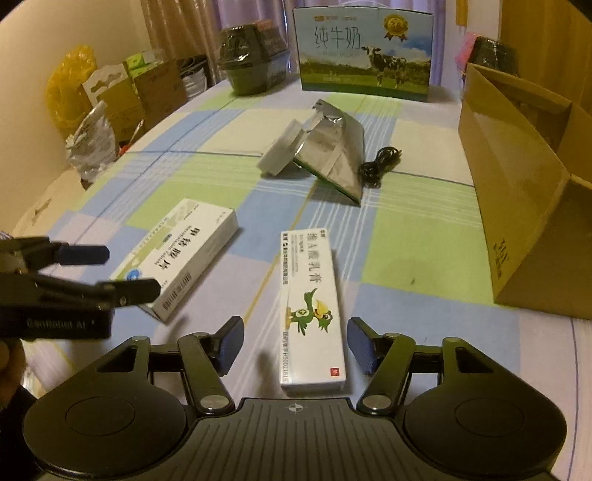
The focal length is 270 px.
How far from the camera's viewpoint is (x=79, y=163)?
844 mm

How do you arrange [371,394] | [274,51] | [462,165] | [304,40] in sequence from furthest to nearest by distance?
[274,51] → [304,40] → [462,165] → [371,394]

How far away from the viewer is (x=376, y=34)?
378 millimetres

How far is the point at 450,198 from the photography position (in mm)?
278

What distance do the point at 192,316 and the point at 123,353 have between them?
0.150 metres

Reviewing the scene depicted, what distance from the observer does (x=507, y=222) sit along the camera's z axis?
181 mm

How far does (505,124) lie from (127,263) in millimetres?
375

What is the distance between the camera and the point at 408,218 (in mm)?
265

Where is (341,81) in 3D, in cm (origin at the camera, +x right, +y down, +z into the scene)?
(9.8, -36.6, 48.5)

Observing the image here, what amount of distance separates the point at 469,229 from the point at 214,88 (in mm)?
696

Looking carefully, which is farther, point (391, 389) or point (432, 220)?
point (432, 220)

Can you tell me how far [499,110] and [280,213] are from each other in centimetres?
25.7

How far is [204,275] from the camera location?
24.6cm

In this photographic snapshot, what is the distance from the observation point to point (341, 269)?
0.774ft

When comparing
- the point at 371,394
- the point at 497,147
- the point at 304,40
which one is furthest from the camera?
the point at 304,40

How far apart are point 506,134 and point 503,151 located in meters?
0.017

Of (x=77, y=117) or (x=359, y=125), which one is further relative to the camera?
(x=77, y=117)

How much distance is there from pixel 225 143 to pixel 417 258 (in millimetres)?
333

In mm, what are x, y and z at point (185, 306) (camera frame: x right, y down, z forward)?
(-95, 42, 227)

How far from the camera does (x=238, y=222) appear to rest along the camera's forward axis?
0.887 ft

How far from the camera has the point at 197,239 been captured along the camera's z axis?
9.28 inches

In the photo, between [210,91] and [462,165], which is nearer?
[462,165]

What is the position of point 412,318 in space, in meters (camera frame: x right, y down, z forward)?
(0.092, 0.047, 0.198)
